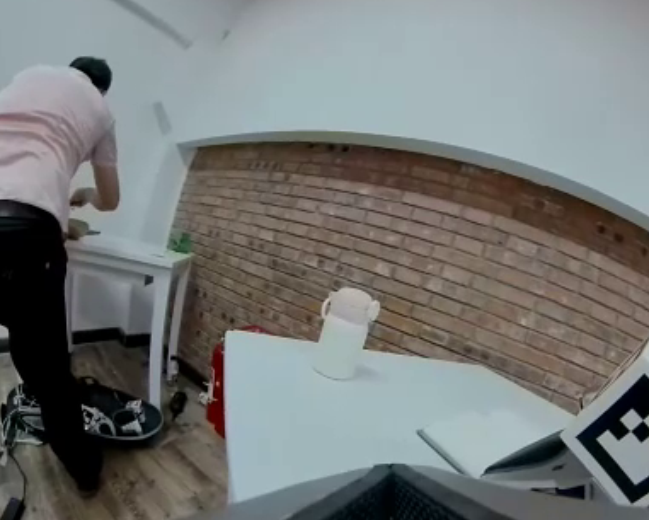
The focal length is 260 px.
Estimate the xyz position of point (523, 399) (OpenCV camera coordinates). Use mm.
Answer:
(494, 331, 453)

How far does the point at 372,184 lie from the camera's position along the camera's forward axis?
1.087 m

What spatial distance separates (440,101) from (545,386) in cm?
109.4

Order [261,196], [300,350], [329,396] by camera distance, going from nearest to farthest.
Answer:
[329,396] → [300,350] → [261,196]

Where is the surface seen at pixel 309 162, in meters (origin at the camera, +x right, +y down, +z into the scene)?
(-0.081, -0.469, 1.286)

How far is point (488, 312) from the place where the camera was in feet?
2.477

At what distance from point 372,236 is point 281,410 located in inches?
33.96

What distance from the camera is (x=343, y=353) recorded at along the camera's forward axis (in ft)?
1.169

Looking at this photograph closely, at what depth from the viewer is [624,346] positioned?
1.549ft

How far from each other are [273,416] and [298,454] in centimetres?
5.8

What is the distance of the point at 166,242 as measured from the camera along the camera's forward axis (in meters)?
1.846

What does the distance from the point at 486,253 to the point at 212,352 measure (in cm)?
148.3

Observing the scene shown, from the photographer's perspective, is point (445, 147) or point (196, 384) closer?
point (445, 147)

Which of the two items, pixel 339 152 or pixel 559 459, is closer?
pixel 559 459

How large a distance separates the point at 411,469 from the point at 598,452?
10.4 cm

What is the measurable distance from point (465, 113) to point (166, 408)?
1.903 meters

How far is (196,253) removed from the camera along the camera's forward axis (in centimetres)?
163.0

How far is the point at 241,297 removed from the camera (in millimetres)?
1356

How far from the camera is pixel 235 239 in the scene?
1.450 meters

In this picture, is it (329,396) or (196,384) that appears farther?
(196,384)

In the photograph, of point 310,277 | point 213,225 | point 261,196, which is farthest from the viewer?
point 213,225

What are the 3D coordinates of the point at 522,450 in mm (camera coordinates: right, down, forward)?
(161, 153, 133)

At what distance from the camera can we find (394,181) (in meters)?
1.040
